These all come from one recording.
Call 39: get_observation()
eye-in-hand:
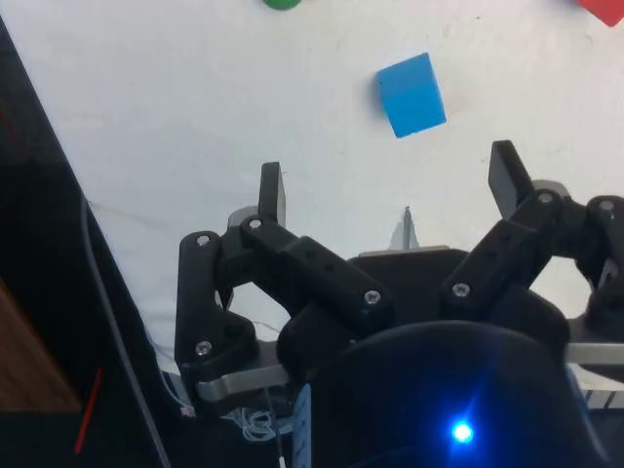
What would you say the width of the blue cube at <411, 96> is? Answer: ~50 millimetres
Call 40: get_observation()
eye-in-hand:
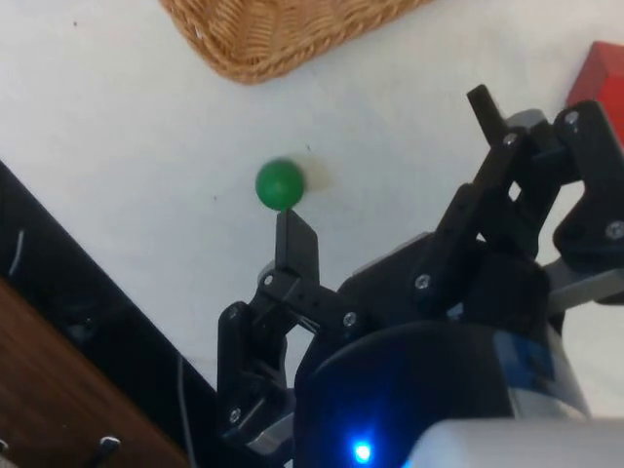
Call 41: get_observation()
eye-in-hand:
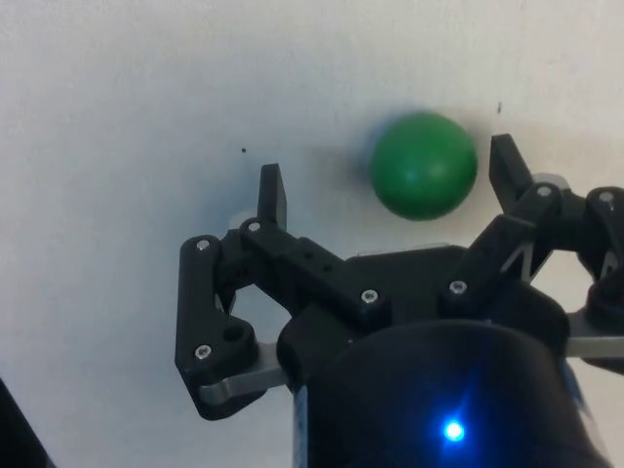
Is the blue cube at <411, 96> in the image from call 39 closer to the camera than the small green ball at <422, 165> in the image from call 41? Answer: no
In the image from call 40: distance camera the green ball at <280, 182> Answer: ~497 millimetres
